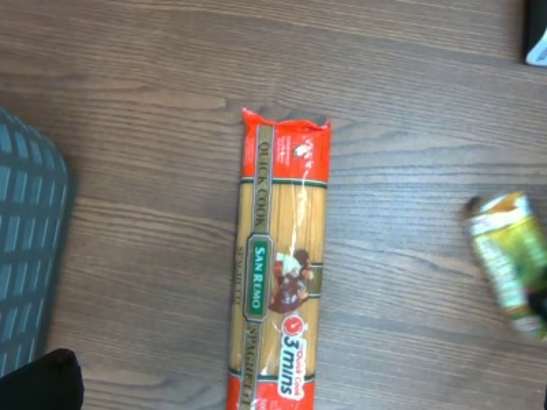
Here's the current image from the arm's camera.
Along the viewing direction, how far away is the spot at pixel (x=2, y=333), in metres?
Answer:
0.364 metres, roughly.
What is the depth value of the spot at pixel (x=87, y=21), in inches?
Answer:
Approximately 18.6 inches.
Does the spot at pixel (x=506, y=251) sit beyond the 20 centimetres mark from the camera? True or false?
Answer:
True
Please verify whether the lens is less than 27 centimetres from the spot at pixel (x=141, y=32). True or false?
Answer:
False
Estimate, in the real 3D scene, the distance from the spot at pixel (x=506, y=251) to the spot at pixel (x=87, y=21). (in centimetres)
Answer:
approx 47.3 centimetres
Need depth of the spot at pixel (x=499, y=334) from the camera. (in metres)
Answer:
It's roughly 0.422 metres from the lens.
